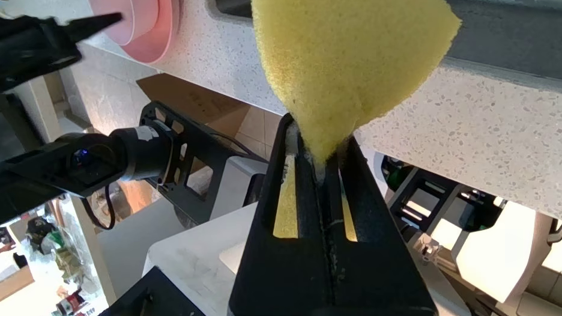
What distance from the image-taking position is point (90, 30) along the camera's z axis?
1.548ft

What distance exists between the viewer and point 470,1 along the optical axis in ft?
1.484

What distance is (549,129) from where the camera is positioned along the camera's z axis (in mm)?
279

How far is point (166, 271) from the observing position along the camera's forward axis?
324 millimetres

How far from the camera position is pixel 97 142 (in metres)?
0.559

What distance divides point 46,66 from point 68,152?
0.121 metres

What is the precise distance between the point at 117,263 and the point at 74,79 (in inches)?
79.23

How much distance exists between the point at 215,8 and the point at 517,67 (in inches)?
13.18

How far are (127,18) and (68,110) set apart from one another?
3555 mm

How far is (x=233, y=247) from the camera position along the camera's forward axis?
0.380m

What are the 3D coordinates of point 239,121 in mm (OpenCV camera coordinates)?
(-202, -176, 1853)

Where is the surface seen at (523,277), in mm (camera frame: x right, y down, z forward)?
(641, 314, 1038)

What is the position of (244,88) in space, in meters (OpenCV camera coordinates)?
(-0.047, -0.087, 0.479)

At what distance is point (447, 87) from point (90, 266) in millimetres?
1569

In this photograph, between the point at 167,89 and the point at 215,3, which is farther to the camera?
the point at 167,89

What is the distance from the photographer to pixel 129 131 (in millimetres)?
611

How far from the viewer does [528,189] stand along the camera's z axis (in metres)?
0.307

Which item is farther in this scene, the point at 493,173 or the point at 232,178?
the point at 232,178

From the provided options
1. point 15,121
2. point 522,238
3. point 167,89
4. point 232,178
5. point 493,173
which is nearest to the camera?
point 493,173

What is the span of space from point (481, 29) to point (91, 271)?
1.605 m

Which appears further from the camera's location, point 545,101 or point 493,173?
point 493,173

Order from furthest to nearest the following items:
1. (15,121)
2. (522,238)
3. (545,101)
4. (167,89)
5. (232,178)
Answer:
(167,89)
(15,121)
(522,238)
(232,178)
(545,101)

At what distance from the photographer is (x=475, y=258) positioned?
43.63 inches
